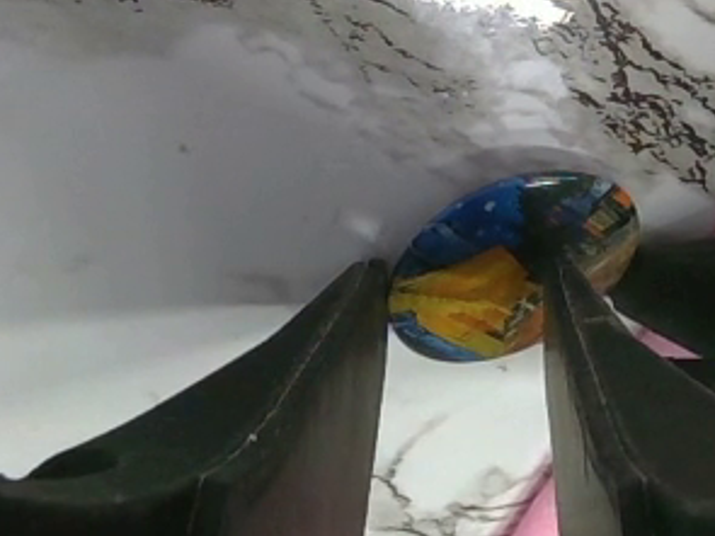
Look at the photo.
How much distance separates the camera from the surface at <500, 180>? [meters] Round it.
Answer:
0.15 meters
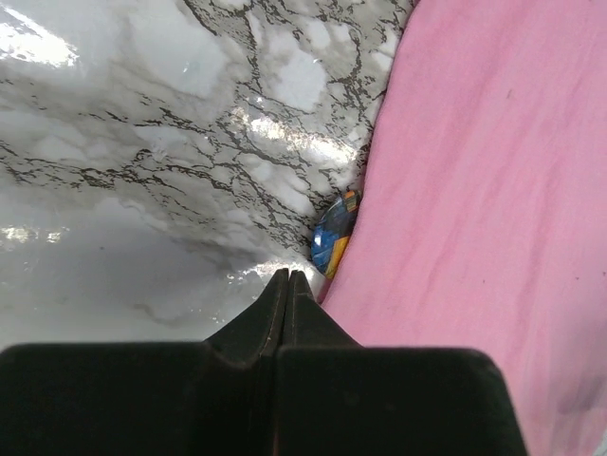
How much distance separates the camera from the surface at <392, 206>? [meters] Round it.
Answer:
0.18 meters
